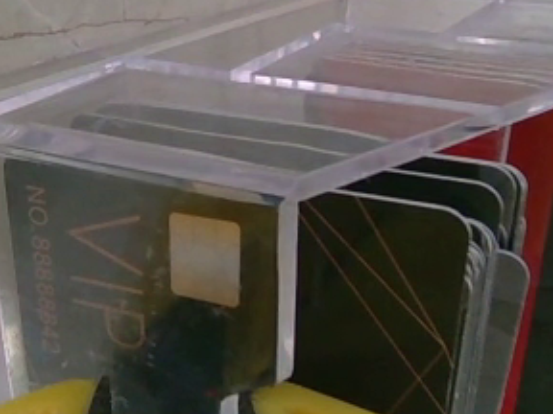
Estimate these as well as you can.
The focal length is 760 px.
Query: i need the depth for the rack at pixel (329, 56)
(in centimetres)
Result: Roughly 13.0 centimetres.
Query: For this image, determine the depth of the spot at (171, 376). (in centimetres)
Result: Roughly 9.0 centimetres.
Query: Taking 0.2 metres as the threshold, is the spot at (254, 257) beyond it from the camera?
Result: Nope.
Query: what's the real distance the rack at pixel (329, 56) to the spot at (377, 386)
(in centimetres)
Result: Roughly 5.9 centimetres.
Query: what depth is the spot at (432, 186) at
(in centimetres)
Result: Roughly 9.0 centimetres.
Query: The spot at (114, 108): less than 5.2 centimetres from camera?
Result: Nope.
